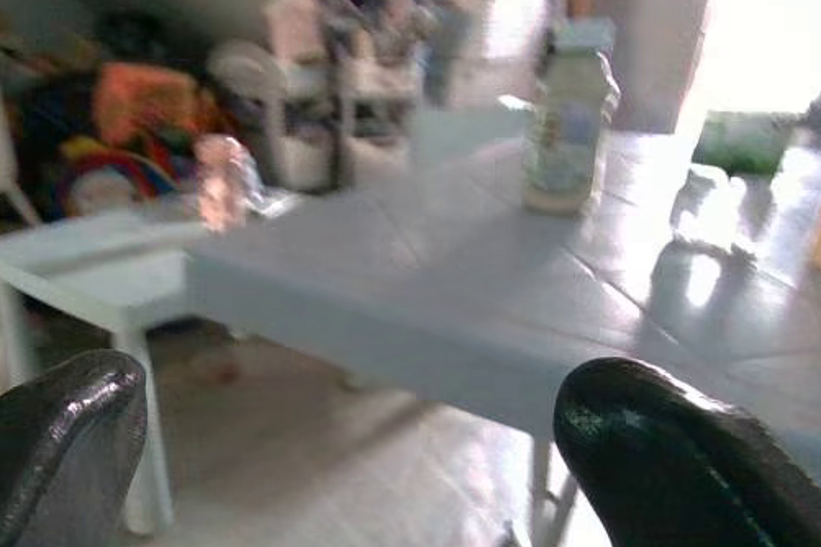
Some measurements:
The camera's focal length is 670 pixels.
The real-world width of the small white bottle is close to 2.1 in.
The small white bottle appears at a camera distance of 18.8 in.
